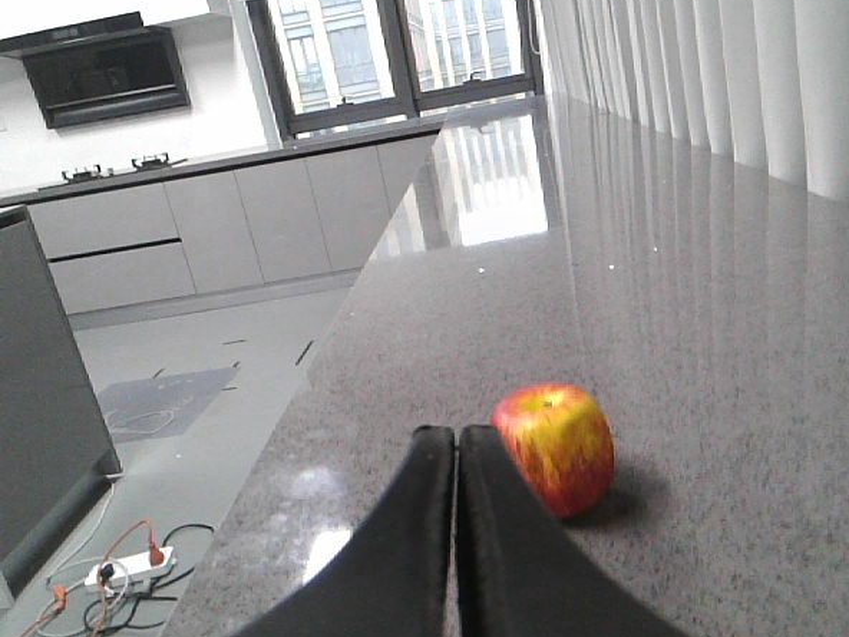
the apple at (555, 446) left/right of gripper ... right
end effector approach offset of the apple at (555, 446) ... 23.2 centimeters
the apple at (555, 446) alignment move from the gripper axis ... right: 5.7 centimeters and down: 14.4 centimeters
